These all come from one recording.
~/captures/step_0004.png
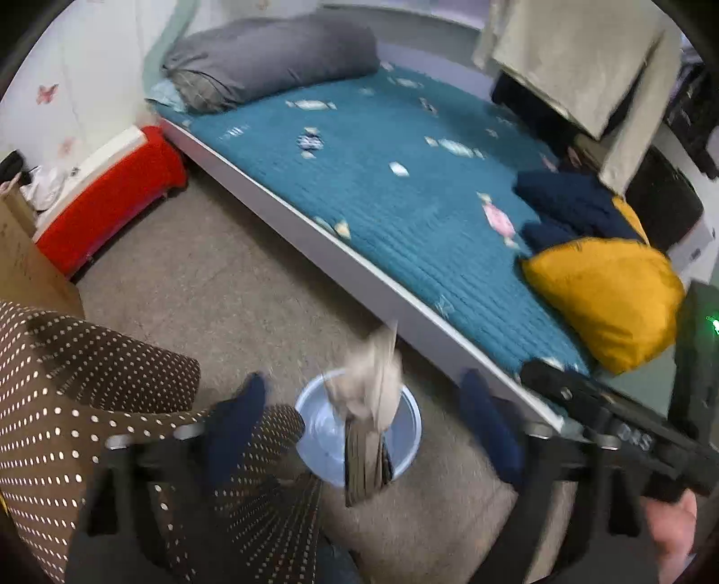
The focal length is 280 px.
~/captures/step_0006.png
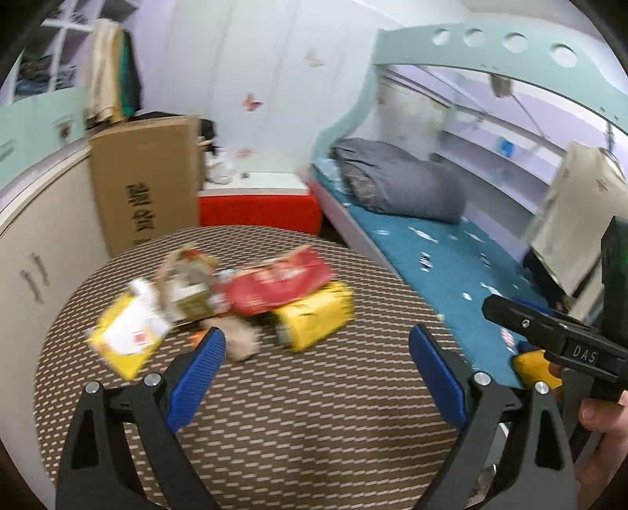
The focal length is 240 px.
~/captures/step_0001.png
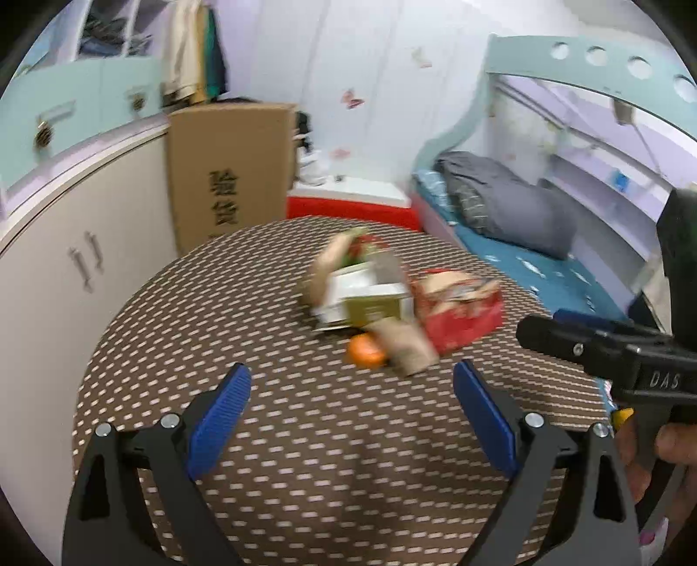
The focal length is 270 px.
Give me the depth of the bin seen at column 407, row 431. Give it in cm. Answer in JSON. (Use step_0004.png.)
{"value_cm": 53.3}

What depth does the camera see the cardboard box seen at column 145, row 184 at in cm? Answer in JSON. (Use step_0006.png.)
{"value_cm": 73.3}

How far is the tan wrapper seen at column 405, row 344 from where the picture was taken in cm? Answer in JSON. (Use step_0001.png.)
{"value_cm": 19.8}

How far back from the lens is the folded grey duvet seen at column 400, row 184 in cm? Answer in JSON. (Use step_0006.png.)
{"value_cm": 124.7}

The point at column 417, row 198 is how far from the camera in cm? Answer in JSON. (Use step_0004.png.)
{"value_cm": 53.8}

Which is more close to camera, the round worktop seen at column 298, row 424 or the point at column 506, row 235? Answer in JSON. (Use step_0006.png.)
{"value": "round worktop seen at column 298, row 424"}

